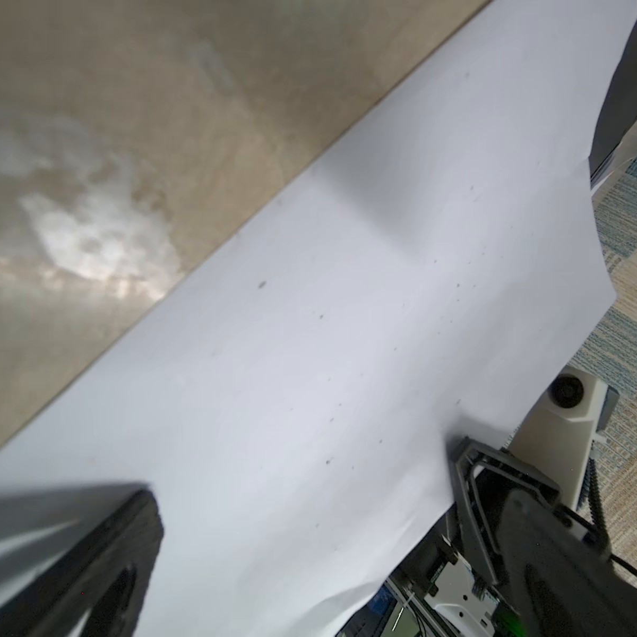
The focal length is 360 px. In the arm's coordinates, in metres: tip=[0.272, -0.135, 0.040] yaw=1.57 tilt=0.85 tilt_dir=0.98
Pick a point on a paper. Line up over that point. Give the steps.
Paper: at (338, 330)
Spot straight below the gripper: (278, 446)
Error right in the image ≈ 0.026 m
Error up in the image ≈ 0.028 m
Image right, in the arm's axes = (cos(yaw), sin(yaw)) = (cos(1.57), sin(1.57)) = (0.001, 1.000)
Image up, in the arm's axes = (-sin(yaw), cos(yaw)) = (-1.000, 0.001)
Move = error right × image right + error up × image up = 0.026 × (0.001, 1.000) + 0.028 × (-1.000, 0.001) = (-0.028, 0.026) m
New position = tip + move = (0.272, -0.135) + (-0.028, 0.026) = (0.244, -0.109) m
Distance to move = √((-0.028)² + 0.026²) = 0.038 m
Lined up to begin with (within 0.02 m)? 0.038 ≥ 0.02, so no
